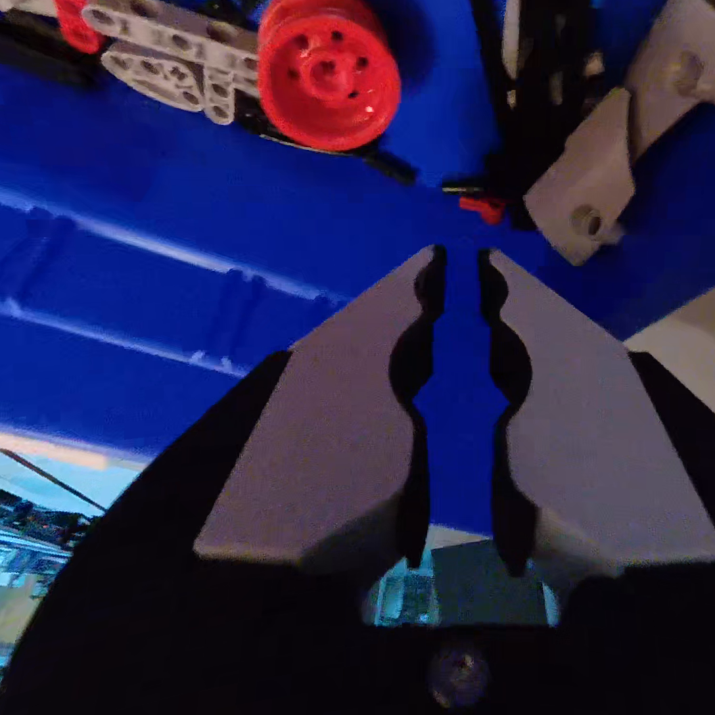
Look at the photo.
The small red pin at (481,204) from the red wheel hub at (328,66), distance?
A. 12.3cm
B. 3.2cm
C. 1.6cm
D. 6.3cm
D.
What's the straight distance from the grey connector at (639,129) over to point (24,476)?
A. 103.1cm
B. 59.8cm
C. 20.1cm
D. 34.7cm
A.
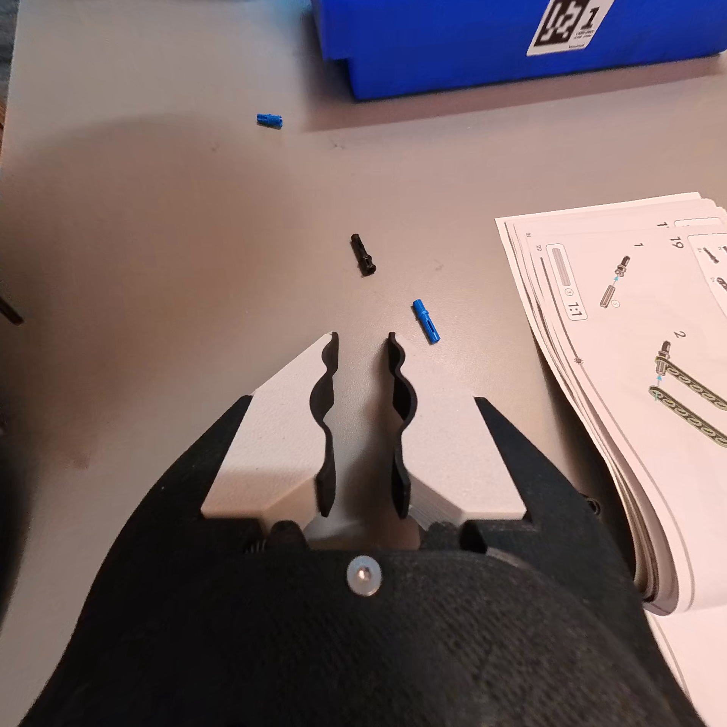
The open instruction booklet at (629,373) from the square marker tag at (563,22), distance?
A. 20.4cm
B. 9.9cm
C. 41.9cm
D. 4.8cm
A.
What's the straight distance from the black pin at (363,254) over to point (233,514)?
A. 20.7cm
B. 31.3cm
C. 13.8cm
C.
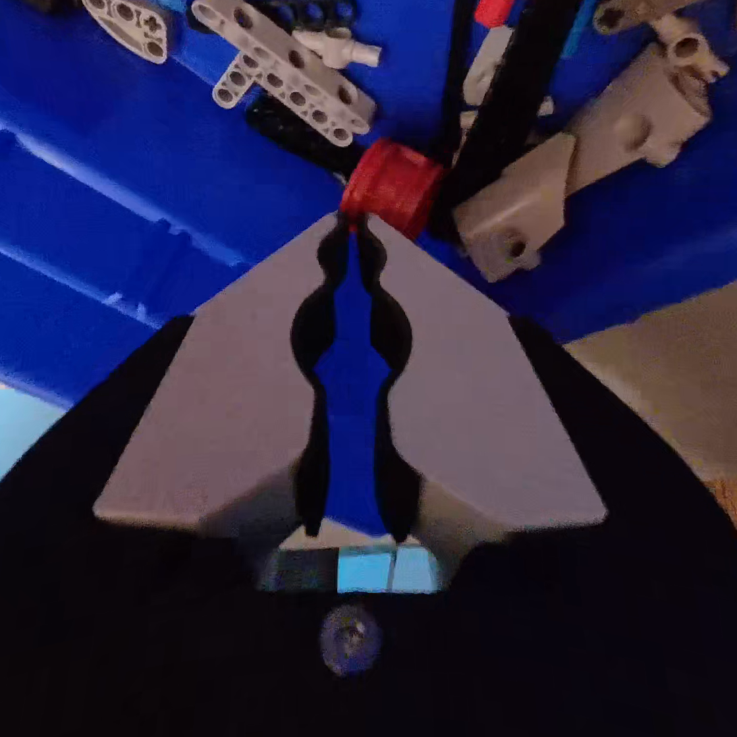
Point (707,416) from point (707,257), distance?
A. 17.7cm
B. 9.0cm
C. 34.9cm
A.
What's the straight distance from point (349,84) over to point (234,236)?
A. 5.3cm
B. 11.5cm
A.
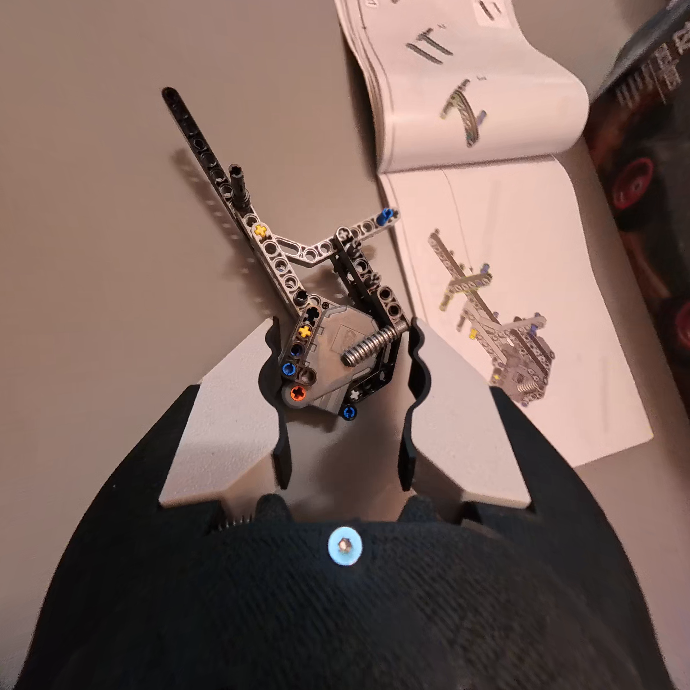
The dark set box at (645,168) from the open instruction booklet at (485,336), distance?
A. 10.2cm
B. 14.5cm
B.
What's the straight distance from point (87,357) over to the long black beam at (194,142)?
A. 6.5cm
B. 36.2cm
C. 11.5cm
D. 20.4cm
C.
